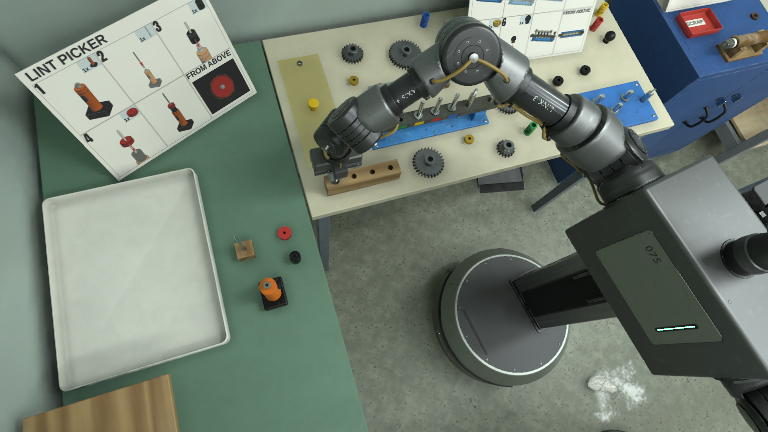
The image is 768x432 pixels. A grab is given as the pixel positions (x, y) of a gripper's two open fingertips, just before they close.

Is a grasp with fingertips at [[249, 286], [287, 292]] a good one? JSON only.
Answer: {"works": true}

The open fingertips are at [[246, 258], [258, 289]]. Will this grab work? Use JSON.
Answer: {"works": false, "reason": "finger_hits_object"}

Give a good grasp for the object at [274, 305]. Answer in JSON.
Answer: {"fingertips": [[251, 295], [287, 284]]}

